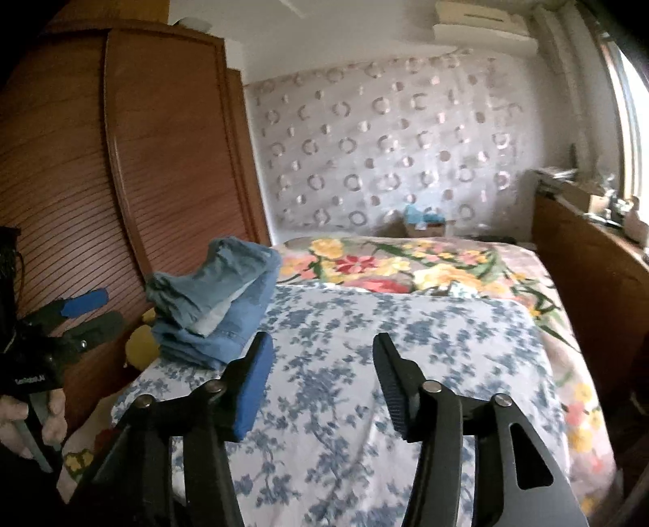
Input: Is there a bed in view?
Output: Yes
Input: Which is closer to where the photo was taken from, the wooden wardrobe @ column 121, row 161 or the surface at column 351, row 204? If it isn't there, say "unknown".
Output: In this photo, of the wooden wardrobe @ column 121, row 161 and the surface at column 351, row 204, the one closer to the camera is the wooden wardrobe @ column 121, row 161.
